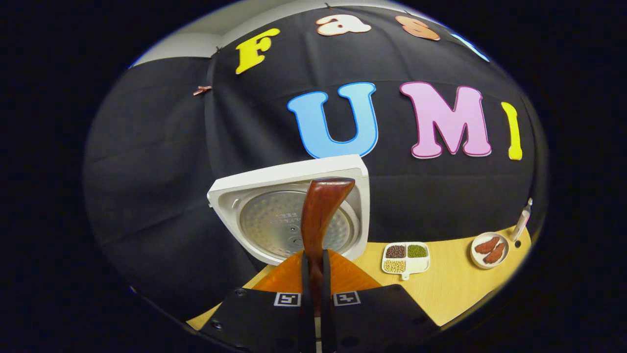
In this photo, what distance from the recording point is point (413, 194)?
48.0 cm

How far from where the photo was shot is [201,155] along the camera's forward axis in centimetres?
58.4

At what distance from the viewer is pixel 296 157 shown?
1.902ft

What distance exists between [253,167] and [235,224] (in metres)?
0.42

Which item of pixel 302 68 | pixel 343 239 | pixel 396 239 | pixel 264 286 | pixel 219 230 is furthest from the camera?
pixel 219 230

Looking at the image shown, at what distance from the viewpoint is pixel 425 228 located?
0.49m

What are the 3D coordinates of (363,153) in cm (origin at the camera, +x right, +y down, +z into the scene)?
(16.9, -10.4, 50.8)

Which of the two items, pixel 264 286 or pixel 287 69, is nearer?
pixel 264 286

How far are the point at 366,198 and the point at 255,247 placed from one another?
0.701ft

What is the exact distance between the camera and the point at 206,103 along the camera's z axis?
522 mm

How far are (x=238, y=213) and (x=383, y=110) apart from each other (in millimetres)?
519

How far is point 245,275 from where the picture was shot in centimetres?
75.3

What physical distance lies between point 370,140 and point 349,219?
37.7cm

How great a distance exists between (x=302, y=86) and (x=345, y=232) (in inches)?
22.19

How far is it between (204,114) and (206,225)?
25.20 inches

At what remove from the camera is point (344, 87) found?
1.465 ft

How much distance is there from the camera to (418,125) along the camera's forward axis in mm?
405

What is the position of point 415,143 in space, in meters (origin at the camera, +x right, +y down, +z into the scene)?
(0.340, -0.139, 0.429)

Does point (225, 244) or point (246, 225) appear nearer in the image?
point (246, 225)

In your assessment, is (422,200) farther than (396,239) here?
No

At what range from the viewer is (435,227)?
465mm

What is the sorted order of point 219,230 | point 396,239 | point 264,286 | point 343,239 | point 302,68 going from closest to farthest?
point 264,286 < point 343,239 < point 302,68 < point 396,239 < point 219,230

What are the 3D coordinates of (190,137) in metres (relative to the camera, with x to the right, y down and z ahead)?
(-0.597, -0.239, 0.561)
